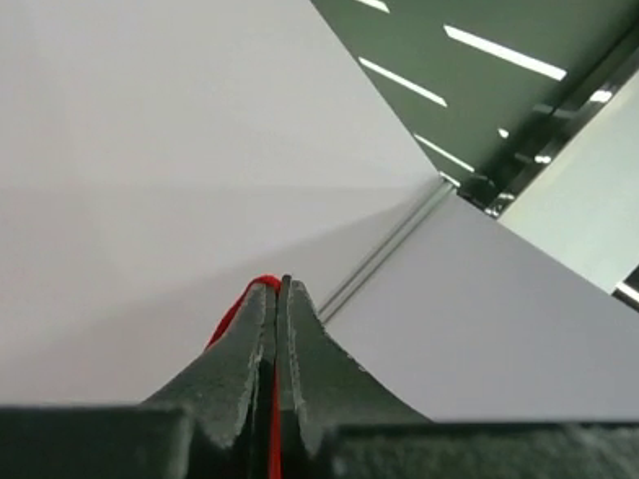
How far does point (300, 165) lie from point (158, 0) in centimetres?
36.7

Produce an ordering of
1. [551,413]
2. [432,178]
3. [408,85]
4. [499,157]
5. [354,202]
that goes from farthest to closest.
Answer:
[499,157] → [408,85] → [432,178] → [354,202] → [551,413]

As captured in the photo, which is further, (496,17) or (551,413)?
(496,17)

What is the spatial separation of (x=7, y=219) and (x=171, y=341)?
377mm

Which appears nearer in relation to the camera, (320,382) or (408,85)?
(320,382)

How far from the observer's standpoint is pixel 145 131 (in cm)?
89.2

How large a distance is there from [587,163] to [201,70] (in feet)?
3.76

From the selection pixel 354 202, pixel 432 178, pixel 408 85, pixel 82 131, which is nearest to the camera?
pixel 82 131

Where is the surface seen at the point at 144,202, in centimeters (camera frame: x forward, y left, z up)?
(95.0, 26.5, 5.5)

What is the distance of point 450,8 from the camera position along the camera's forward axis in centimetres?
130.7

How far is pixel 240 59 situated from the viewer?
0.91 m

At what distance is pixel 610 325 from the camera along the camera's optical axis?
1.07 metres

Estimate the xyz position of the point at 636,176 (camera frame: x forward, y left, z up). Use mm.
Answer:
(1825, -886, 177)

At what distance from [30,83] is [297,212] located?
495 mm

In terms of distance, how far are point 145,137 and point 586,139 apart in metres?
1.15

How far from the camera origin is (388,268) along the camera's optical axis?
50.34 inches

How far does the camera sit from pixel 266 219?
1.09 m

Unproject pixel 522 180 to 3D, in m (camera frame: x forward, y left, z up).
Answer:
(1.589, -0.495, 0.147)

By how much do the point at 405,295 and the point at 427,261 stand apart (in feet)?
0.27

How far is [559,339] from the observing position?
3.581 ft

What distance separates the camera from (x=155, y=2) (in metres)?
0.81

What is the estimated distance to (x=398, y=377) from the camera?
1.16 metres

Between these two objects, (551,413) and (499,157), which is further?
(499,157)
